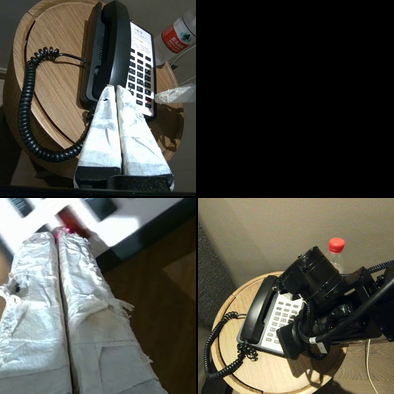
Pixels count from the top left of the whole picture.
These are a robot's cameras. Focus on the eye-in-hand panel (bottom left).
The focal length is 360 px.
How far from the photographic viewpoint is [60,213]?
5.30 inches

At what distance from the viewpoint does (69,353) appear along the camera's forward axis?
84 millimetres

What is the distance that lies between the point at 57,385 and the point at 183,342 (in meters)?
0.12

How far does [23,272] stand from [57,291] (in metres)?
0.01

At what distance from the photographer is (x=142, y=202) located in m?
0.12

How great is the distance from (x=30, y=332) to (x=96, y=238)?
0.06 metres

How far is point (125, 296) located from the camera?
0.591 feet

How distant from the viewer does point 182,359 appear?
185 millimetres

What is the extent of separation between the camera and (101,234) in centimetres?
13.3

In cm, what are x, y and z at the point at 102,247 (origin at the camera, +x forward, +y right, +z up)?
(13.5, 0.1, 1.8)

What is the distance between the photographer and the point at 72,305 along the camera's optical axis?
0.09 m

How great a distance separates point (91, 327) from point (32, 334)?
0.046ft

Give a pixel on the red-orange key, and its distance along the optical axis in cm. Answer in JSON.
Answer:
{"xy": [68, 221], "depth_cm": 13.5}

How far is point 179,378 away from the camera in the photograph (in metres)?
0.19

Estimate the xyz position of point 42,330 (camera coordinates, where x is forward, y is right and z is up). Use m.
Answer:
(0.085, -0.013, -0.008)
